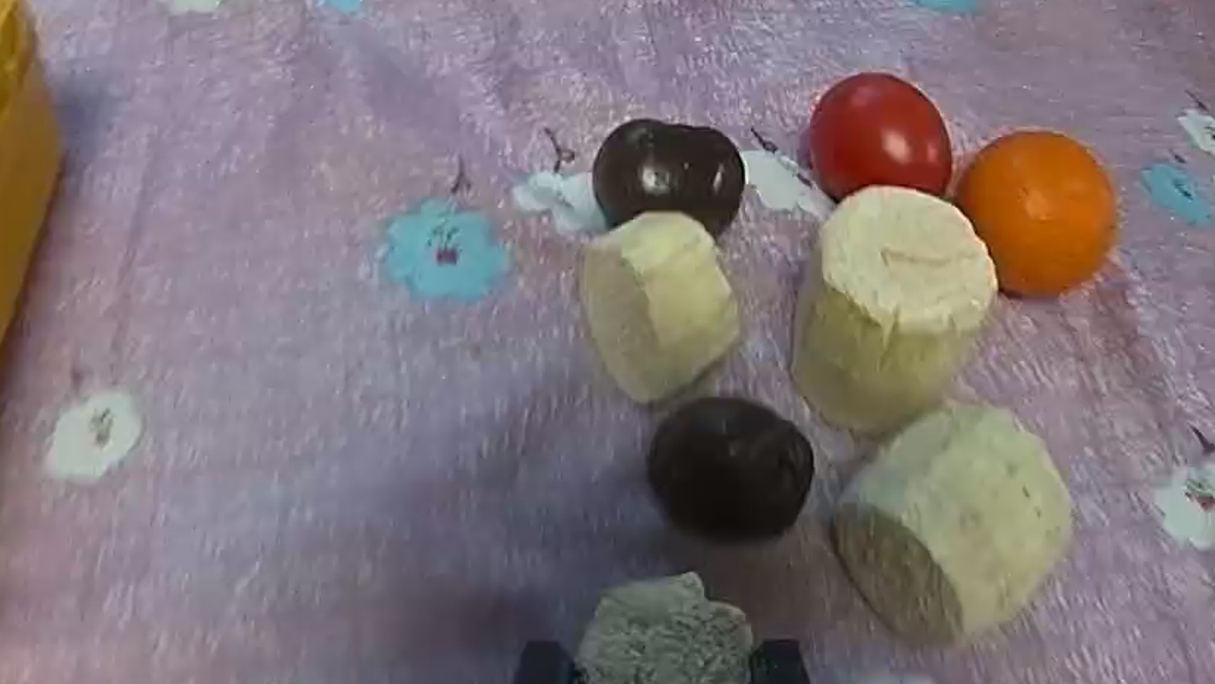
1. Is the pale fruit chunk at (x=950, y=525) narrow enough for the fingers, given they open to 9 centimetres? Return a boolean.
True
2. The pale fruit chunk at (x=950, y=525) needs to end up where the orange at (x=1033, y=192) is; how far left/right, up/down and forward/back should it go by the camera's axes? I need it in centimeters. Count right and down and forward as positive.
[3.2, -6.0, 3.8]
